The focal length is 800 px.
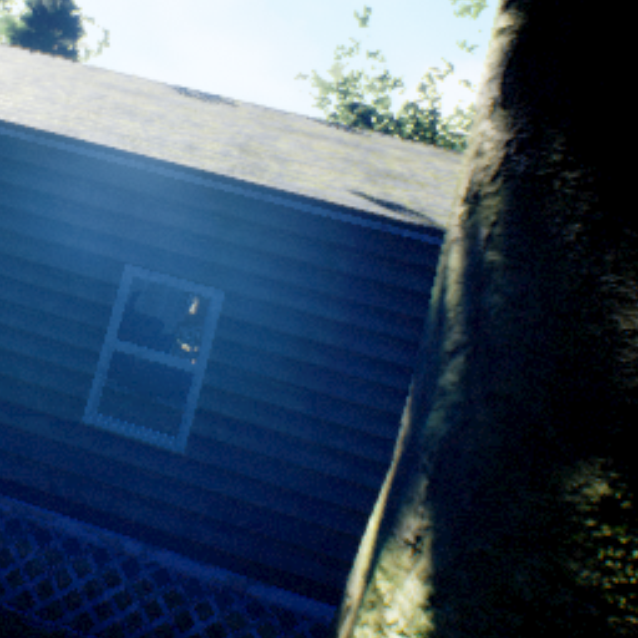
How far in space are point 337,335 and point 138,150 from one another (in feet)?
8.87

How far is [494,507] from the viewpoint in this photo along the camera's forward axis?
1.52 m

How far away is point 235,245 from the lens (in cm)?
799

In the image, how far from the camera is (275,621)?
8.18 metres

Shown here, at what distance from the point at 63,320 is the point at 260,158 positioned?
101 inches

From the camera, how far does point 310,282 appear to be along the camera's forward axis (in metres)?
8.07

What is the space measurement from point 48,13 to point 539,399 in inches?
1367

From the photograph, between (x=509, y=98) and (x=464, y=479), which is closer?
(x=464, y=479)

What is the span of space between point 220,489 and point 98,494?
3.86 feet

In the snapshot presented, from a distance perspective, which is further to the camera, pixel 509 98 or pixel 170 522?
pixel 170 522

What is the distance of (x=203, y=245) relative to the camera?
7.96 metres

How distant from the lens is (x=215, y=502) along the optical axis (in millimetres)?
8013

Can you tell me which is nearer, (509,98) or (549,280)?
(549,280)

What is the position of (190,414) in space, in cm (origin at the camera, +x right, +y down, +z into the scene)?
(-126, 91, 796)

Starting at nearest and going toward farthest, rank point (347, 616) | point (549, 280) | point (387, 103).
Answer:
point (549, 280) → point (347, 616) → point (387, 103)

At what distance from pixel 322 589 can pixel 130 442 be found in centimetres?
217

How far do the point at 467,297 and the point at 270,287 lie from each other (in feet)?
20.6

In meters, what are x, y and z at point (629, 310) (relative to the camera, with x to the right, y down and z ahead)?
(0.49, -0.03, 1.47)

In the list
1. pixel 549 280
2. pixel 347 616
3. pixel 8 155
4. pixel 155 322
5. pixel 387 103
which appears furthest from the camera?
pixel 387 103

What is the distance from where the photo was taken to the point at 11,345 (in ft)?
25.5

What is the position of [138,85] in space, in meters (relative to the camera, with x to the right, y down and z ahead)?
(-2.72, -3.55, 11.68)

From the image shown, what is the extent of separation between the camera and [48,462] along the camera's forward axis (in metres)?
7.84

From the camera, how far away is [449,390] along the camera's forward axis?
1.81 metres
